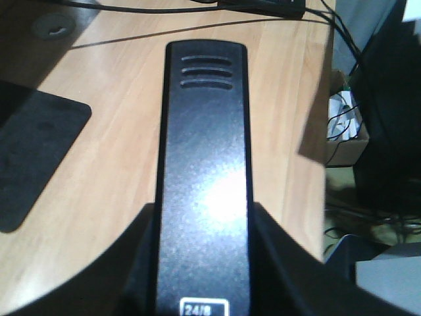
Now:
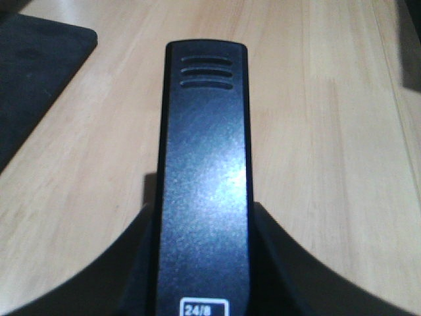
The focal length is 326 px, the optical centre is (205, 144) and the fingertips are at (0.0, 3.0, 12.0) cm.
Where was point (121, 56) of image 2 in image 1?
[107, 125]
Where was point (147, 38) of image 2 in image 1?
[126, 109]
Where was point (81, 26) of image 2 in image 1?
[80, 102]
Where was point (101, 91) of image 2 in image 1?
[91, 154]
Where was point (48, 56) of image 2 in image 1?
[58, 129]
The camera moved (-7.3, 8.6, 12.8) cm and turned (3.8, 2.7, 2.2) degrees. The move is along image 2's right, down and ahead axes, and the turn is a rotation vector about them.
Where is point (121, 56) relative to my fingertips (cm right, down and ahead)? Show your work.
Match in image 1: (107, 125)
Lens distortion: small
Corrected for the turn = (107, 125) rotated by (-3.8, -2.7, -2.2) degrees = (90, 151)
Shift in y = 151 - 56 = 95 px
Pixels from centre = 151 - 144 = 7 px
Depth = (focal length × move down - pixels from centre × move ahead) / shift = (326 × 8.6 - 7 × 12.8) / 95 = (2803.6 - 89.6) / 95 = 2714 / 95 = 28.6 cm
Right of the camera = (x - centre x) × depth / focal length = (121 - 205) × 28.6 / 326 = -7.4 cm
Down from the camera = (y - centre y) × depth / focal length = (56 - 144) × 28.6 / 326 = -7.7 cm
Offset = (right, down, depth) - fingertips = (-7.4, -7.7, 28.6) - (0.0, 3.0, 12.0) = (-7.4, -10.7, 16.6) cm
If I closed now, would that point be between the fingertips? no
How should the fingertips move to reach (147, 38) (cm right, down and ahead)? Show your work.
Match in image 1: (126, 109)
Lens distortion: small
Corrected for the turn = (126, 109) rotated by (-3.8, -2.7, -2.2) degrees = (109, 134)
Shift in y = 134 - 38 = 96 px
Pixels from centre = 134 - 144 = -10 px
Depth = (focal length × move down - pixels from centre × move ahead) / shift = (326 × 8.6 - (-10) × 12.8) / 96 = (2803.6 - (-128)) / 96 = 2931.6 / 96 = 30.5 cm
Right of the camera = (x - centre x) × depth / focal length = (147 - 205) × 30.5 / 326 = -5.4 cm
Down from the camera = (y - centre y) × depth / focal length = (38 - 144) × 30.5 / 326 = -9.9 cm
Offset = (right, down, depth) - fingertips = (-5.4, -9.9, 30.5) - (0.0, 3.0, 12.0) = (-5.4, -12.9, 18.5) cm
If I closed now, would that point be between the fingertips? no
